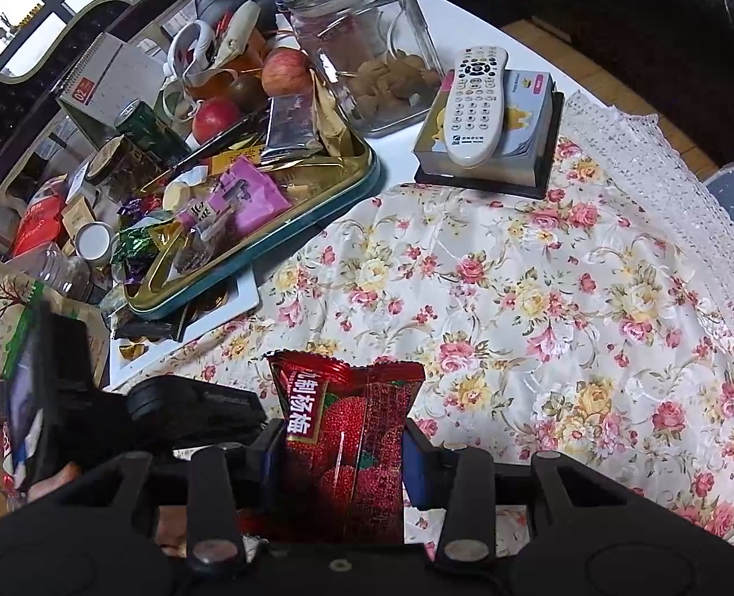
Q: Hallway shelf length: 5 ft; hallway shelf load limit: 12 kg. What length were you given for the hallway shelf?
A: 5 ft
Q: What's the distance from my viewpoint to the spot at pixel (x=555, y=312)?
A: 0.292 meters
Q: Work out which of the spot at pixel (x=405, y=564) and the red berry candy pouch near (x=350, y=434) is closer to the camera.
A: the spot at pixel (x=405, y=564)
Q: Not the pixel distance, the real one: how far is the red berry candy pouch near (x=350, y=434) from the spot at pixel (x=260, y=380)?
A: 0.264 meters
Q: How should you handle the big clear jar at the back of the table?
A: Grip it firmly and keep it upright.
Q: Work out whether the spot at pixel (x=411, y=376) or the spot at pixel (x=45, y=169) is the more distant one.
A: the spot at pixel (x=45, y=169)
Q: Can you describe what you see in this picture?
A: My gripper is holding a small packet above a table with a flowered cloth, with a tray of assorted snacks and fruit, a glass jar, and a remote control resting on a box nearby.
